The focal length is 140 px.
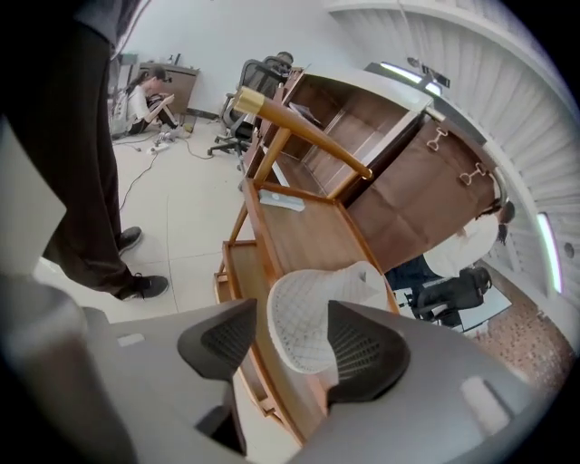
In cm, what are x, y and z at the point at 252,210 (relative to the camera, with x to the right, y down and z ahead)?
(-5.8, -3.2, 20.0)

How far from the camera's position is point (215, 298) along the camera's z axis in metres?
0.631

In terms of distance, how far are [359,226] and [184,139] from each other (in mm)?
1949

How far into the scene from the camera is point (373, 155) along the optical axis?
13.06 inches

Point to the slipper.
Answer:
(317, 289)

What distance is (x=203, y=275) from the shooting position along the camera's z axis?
66.5 centimetres

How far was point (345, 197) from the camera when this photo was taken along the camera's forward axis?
0.443 metres

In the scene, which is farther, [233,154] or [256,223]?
[233,154]

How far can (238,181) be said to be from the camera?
1235 millimetres

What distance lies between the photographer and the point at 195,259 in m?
0.683

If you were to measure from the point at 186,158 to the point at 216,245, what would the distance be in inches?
39.19

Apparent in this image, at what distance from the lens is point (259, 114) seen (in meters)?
0.140

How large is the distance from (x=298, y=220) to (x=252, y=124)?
1317mm

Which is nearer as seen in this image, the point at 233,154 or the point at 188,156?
the point at 188,156

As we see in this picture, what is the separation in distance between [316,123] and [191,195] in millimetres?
997

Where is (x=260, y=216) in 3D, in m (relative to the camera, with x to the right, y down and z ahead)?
(-0.044, -0.023, 0.195)

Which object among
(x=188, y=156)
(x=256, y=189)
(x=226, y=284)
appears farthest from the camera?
(x=188, y=156)

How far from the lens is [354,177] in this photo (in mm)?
346
